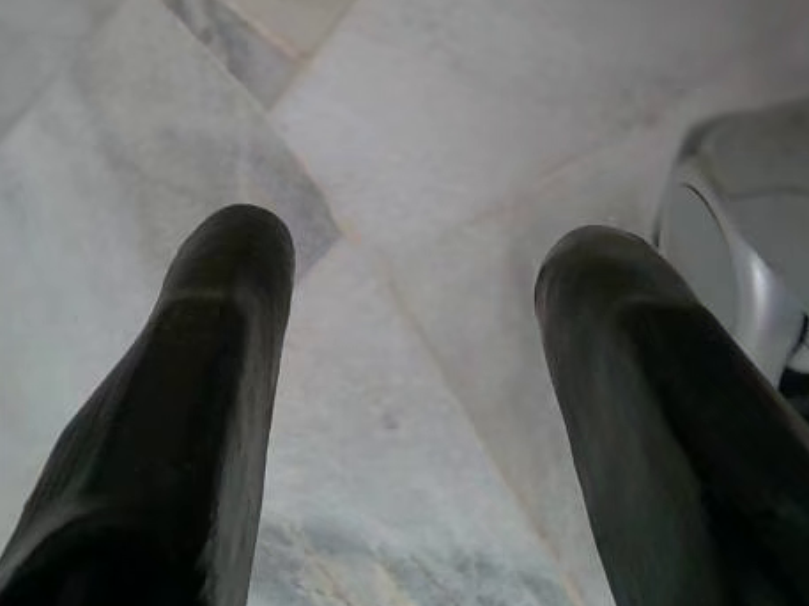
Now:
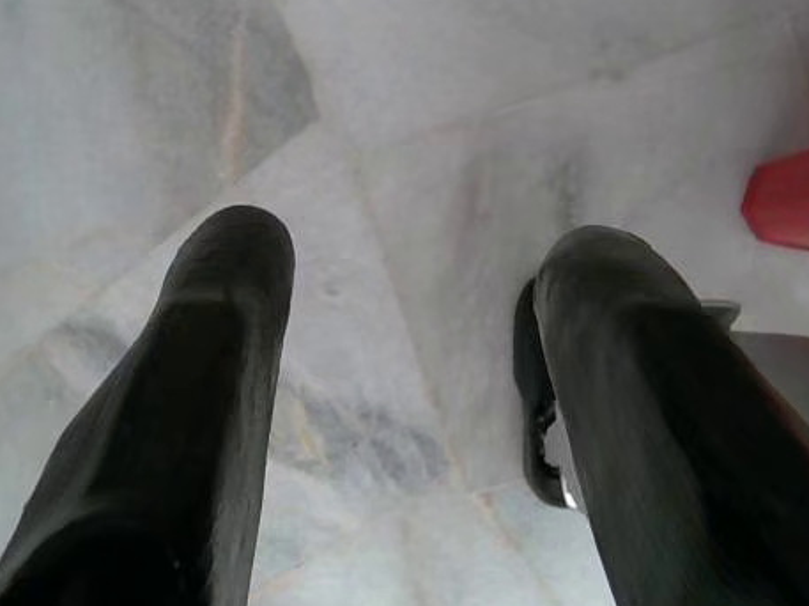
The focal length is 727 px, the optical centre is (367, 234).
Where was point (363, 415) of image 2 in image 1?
[460, 566]
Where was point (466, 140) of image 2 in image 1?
[504, 225]
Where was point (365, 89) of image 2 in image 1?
[384, 195]
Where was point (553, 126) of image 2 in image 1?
[594, 190]
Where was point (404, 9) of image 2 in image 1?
[407, 107]
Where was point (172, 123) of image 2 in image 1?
hidden
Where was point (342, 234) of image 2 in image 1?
[391, 356]
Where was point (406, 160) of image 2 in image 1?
[443, 260]
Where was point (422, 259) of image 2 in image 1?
[485, 366]
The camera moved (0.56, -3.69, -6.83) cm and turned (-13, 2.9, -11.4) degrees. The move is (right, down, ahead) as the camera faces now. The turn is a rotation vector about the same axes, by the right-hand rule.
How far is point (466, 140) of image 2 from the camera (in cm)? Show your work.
In image 1: (504, 225)
Lens distortion: small
With the camera's turn undone = (504, 225) rotated by (13, -2.9, 11.4) degrees = (485, 83)
Disparity in y = 83 - 140 = -57 px
Pixels from centre = 83 - 234 = -151 px
Depth = (focal length * move down - pixels from centre * move ahead) / disparity = (727 * (-3.69) - (-151) * (-6.83)) / (-57) = (-2682.63 - 1031.33) / (-57) = -3713.96 / (-57) = 65.2 cm
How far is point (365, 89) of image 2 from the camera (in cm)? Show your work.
In image 1: (384, 195)
Lens distortion: small
With the camera's turn undone = (384, 195) rotated by (13, -2.9, 11.4) degrees = (372, 26)
Disparity in y = 26 - 89 = -63 px
Pixels from centre = 26 - 234 = -208 px
Depth = (focal length * move down - pixels from centre * move ahead) / disparity = (727 * (-3.69) - (-208) * (-6.83)) / (-63) = (-2682.63 - 1420.64) / (-63) = -4103.27 / (-63) = 65.1 cm
